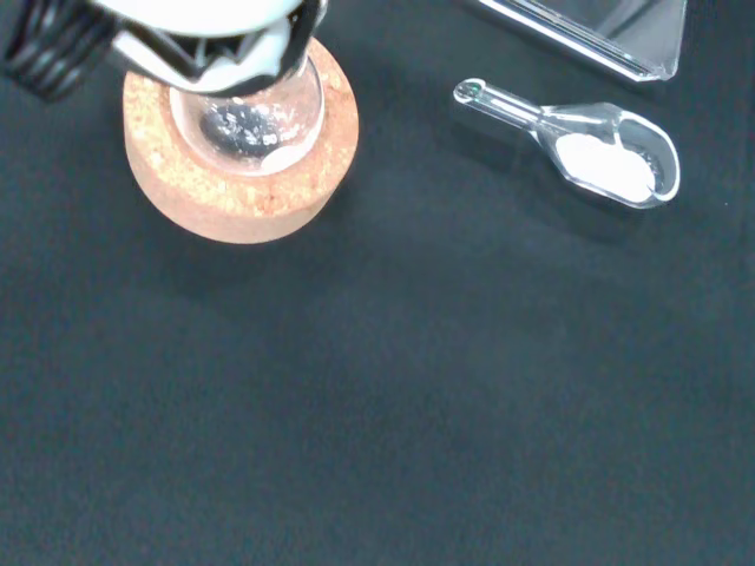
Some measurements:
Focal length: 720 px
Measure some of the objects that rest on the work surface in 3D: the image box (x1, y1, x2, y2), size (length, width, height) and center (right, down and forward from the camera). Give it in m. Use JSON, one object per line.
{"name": "cork ring stand", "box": [124, 39, 359, 244], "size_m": [0.078, 0.059, 0.029], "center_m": [-0.045, -0.045, 0.256]}
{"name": "clear glass scoop", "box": [454, 79, 681, 209], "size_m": [0.106, 0.030, 0.025], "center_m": [0.082, -0.060, 0.307]}

